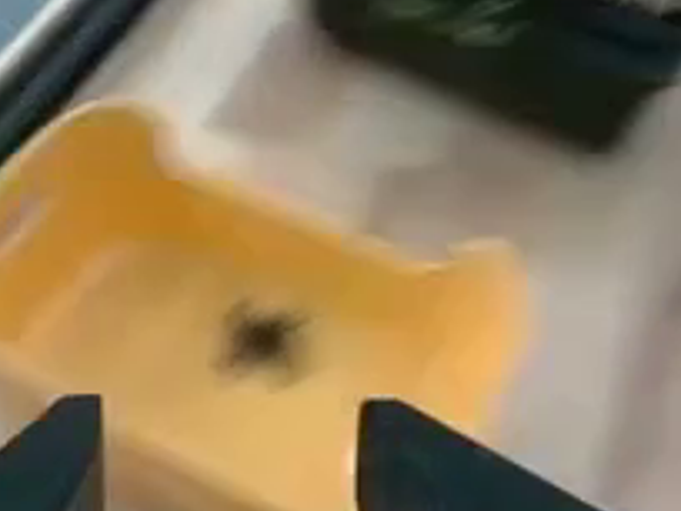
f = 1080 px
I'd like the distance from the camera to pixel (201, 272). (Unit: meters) About 0.367 meters
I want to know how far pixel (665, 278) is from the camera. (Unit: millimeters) About 393 millimeters
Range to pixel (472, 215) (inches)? About 15.8 inches
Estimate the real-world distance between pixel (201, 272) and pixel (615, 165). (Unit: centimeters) About 16.2 centimeters
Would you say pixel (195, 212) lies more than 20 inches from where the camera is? No
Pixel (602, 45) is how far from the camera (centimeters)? About 46.5 centimeters
